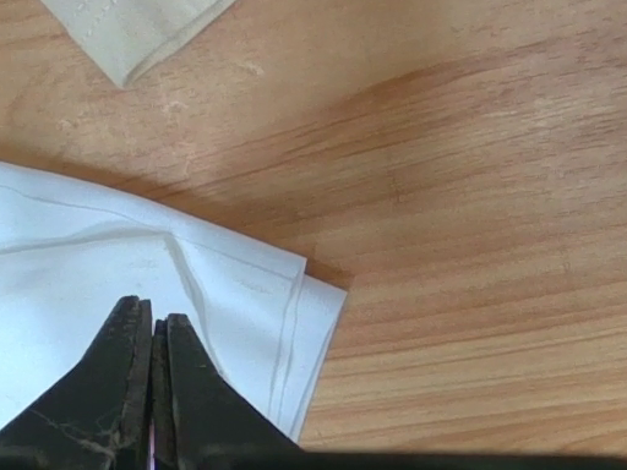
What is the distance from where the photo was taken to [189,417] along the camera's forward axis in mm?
89

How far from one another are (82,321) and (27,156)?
42mm

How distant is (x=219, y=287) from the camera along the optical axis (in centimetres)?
17.6

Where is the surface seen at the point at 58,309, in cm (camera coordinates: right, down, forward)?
(-6.2, 1.8, 18.4)

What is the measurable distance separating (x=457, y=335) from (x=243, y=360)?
0.048 metres

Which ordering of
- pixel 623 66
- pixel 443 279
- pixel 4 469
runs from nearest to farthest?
pixel 4 469
pixel 623 66
pixel 443 279

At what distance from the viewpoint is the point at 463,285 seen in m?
0.175

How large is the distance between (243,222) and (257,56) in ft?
0.120

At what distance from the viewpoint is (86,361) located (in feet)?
0.354

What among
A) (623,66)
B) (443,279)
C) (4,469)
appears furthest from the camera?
(443,279)

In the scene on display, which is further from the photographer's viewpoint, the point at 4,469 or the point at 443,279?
the point at 443,279

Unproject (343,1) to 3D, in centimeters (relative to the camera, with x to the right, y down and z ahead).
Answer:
(0.5, -4.4, 15.3)

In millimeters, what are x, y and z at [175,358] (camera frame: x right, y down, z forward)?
(-20, 17, 111)

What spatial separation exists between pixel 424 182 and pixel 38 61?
0.278ft

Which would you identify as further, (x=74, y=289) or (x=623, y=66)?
(x=74, y=289)

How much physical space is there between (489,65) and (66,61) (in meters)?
0.085

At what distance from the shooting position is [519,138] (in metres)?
0.161

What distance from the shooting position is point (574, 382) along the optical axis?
0.182 meters

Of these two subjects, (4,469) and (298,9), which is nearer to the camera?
(4,469)

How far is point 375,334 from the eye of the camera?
7.18 inches

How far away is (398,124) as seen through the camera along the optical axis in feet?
0.530

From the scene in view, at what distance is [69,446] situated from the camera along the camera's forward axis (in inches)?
3.07

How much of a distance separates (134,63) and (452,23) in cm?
6.0
